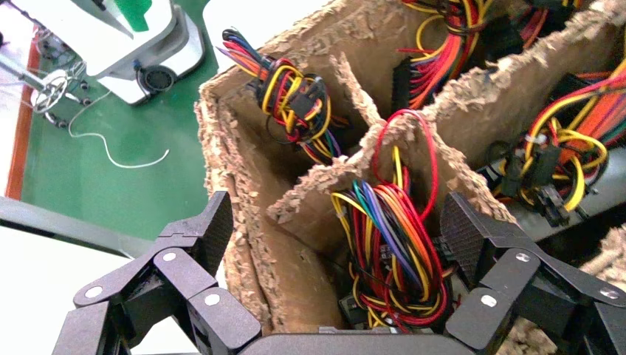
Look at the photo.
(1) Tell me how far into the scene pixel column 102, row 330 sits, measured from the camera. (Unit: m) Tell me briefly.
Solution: About 0.072 metres from the camera.
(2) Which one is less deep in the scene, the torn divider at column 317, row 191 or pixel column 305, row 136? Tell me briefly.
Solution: The torn divider at column 317, row 191 is closer to the camera.
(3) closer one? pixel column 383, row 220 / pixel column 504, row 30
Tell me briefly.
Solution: pixel column 383, row 220
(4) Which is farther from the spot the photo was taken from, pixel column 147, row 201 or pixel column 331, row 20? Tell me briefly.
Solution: My answer is pixel column 147, row 201.
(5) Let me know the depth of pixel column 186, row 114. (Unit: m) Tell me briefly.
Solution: Roughly 1.636 metres.
